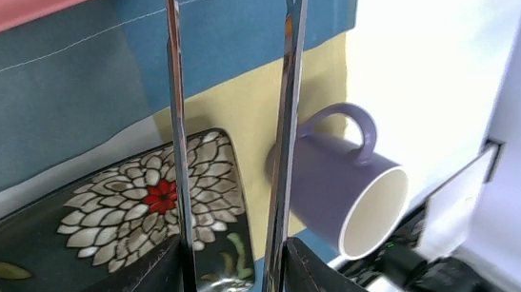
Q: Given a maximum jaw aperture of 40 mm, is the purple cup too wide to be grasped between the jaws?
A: Yes
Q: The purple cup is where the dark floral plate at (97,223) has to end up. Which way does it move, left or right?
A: Right
